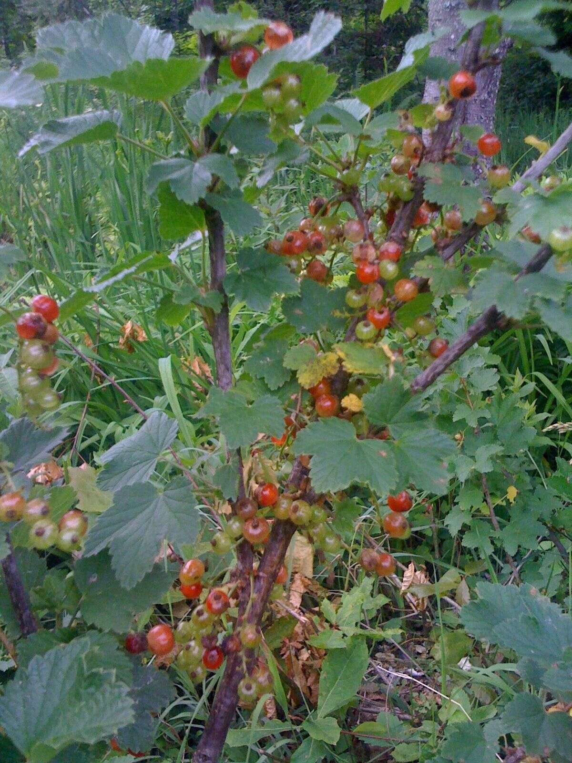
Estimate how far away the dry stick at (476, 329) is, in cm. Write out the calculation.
Endpoints: (552, 249), (414, 392)
True span ≈ 6.7 cm
Apparent span = √((552 − 414)² + (392 − 249)²) = 199 px
Focal length ≈ 770 px
Depth = focal length × true span ÷ apparent span = 770 × 6.7 ÷ 199 = 25.9 cm
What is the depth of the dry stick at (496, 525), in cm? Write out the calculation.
Endpoints: (484, 475), (513, 580)
True span ≈ 6.7 cm
Apparent span = √((513 − 484)² + (580 − 475)²) = 109 px
Depth = focal length × true span ÷ apparent span = 770 × 6.7 ÷ 109 = 47.3 cm
